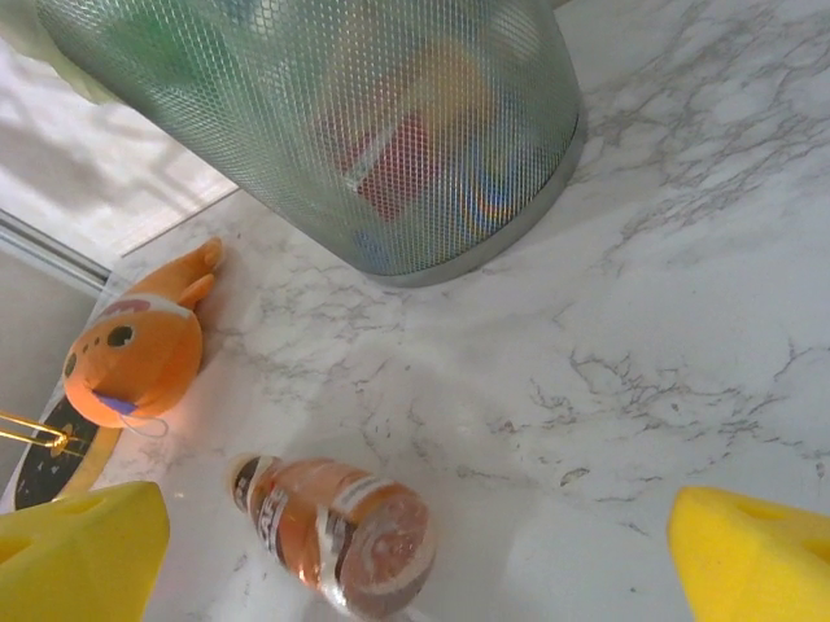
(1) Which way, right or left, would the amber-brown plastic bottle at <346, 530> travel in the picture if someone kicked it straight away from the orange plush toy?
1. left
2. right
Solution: 2
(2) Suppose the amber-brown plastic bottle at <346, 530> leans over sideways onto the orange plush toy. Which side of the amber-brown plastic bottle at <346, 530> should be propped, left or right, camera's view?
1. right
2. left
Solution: 2
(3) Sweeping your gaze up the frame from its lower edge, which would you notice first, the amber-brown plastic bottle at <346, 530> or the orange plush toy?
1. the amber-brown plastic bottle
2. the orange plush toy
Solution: 1
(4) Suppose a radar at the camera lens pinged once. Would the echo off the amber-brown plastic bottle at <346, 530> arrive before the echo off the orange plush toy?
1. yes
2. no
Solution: 1
